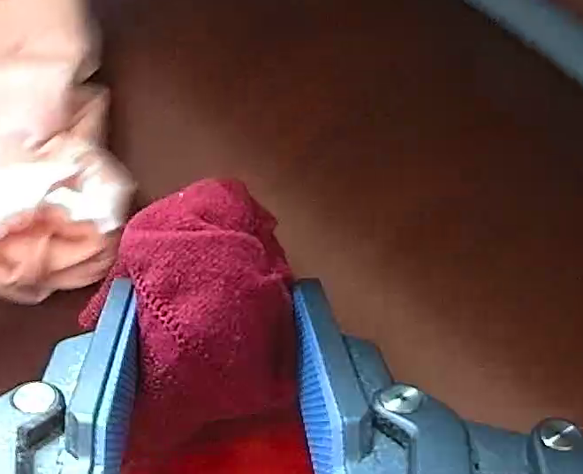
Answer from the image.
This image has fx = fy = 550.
1. Estimate the camera's range to the open wooden drawer near column 514, row 210. Measure in inches.
6.0
2. How far off is point column 85, row 266 from whoever took this picture, in inches?
5.5
3. Point column 27, row 92 — depth, in inches?
5.6
4. Between point column 327, row 49 and the open wooden drawer near column 514, row 210, what's the distance, in inches?
3.1
5. Can you tell how far point column 3, row 213 is from the camera, in inches?
5.2
6. Taking depth into account, what's the distance between point column 27, row 92 and point column 470, row 198, in inches?
5.3
7. What depth does the camera see point column 327, row 49 at, in inches?
6.7
